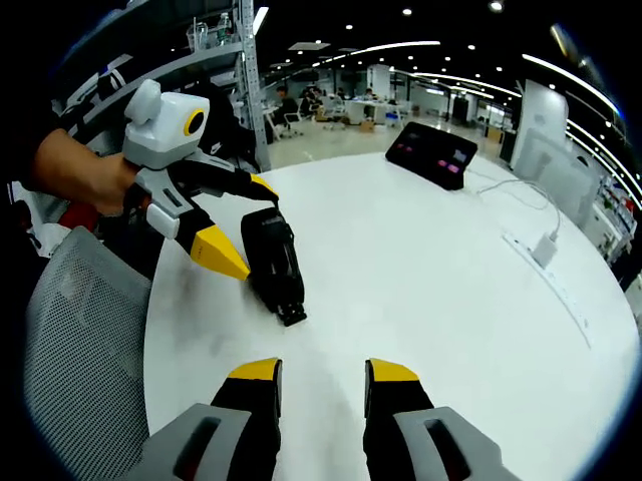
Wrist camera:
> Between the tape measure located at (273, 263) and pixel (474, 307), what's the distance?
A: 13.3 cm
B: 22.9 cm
B: 22.9 cm
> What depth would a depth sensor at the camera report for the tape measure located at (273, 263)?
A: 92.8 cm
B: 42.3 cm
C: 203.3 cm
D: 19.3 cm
D: 19.3 cm
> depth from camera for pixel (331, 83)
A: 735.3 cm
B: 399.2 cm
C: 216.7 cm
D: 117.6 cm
B: 399.2 cm
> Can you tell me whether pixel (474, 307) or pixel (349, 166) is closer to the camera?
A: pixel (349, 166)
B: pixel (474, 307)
B: pixel (474, 307)
